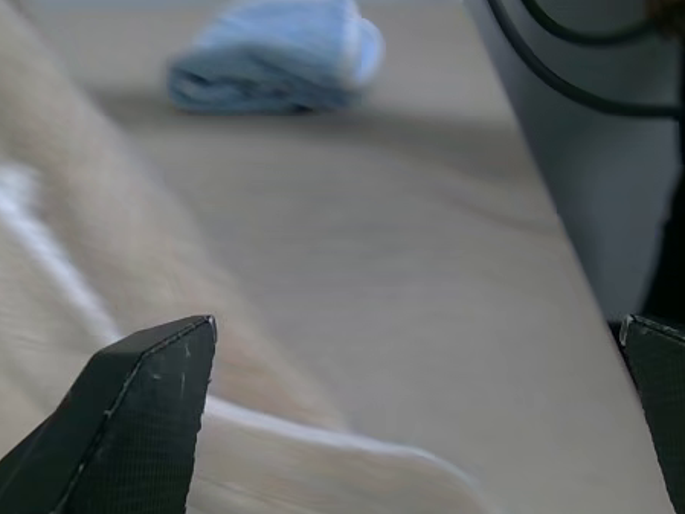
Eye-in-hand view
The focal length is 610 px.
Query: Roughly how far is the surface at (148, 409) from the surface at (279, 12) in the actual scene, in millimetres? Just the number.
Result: 481
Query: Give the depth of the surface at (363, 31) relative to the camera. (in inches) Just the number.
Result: 18.2
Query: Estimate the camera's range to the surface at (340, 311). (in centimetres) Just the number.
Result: 27.5
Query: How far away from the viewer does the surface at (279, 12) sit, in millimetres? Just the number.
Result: 502
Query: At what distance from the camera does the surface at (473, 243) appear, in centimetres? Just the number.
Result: 32.0
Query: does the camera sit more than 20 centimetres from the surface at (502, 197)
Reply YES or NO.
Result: YES
